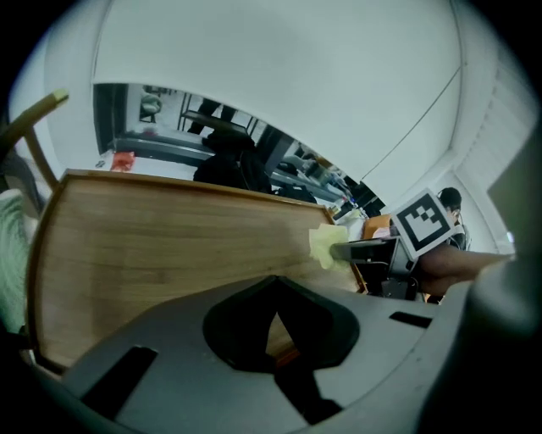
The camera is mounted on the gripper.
1. Which one is more distant from the lens: the spot at <186, 227> or the spot at <261, 279>?
spot at <186, 227>
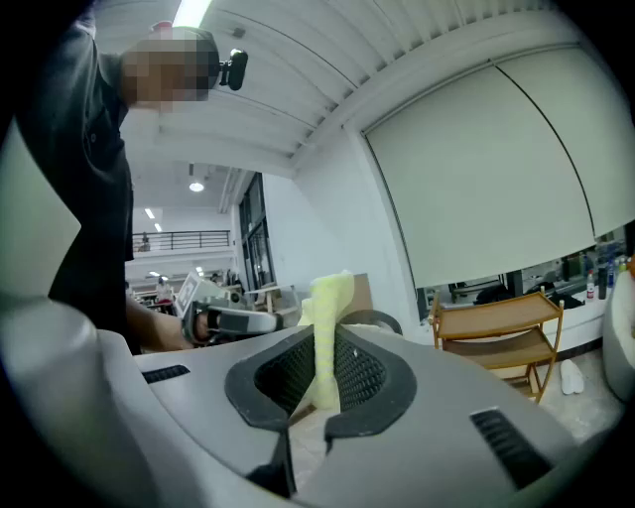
2. Which one is more distant from the lens: the spot at <200, 263> or the spot at <259, 229>?
spot at <200, 263>
